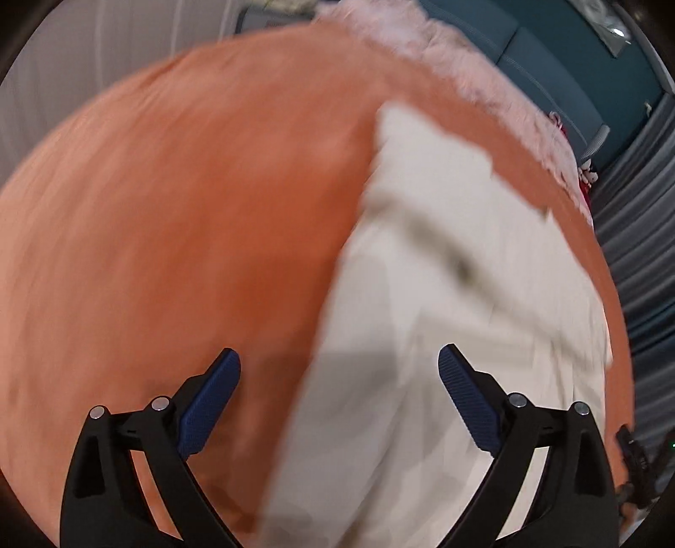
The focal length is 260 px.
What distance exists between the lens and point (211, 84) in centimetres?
22.0

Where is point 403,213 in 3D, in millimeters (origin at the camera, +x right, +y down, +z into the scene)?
(47, -43, 177)

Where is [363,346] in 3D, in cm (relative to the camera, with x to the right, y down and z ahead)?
(1.3, 3.8, 13.1)

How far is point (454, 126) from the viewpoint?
438mm

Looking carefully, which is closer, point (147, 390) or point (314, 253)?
point (147, 390)

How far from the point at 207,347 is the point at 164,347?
2.4 centimetres

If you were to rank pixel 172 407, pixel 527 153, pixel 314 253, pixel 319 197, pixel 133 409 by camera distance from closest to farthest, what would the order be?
pixel 172 407 < pixel 133 409 < pixel 314 253 < pixel 319 197 < pixel 527 153

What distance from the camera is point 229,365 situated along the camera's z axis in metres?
0.10

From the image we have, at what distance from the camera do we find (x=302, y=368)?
13.0 centimetres

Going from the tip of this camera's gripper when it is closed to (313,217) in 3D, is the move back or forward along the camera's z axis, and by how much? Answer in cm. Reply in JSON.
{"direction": "forward", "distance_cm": 5.0}

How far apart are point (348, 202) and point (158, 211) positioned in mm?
142

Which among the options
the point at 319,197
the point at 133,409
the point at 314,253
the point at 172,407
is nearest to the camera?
the point at 172,407

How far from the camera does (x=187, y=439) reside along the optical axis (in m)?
0.06

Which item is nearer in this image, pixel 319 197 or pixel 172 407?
pixel 172 407

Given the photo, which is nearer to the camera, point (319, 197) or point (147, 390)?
point (147, 390)

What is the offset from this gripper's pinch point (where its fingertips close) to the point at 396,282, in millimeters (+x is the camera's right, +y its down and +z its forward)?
(36, -30, 24)

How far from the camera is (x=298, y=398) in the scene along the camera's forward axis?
122mm

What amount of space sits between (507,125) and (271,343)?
1.24m

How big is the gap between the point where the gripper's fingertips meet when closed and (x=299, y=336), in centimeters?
2.2

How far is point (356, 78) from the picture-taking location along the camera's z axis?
1.238 feet

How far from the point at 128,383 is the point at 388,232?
0.18 meters

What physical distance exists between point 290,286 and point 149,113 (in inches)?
8.93

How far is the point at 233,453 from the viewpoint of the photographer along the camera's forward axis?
0.315 feet

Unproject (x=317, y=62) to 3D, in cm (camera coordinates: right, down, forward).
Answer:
(-3.7, -39.2, 36.4)

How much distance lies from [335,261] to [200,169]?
12.2 cm

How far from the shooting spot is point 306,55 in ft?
1.24

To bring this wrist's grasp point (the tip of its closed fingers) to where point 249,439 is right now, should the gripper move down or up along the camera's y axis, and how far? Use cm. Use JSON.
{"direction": "down", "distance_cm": 4.6}
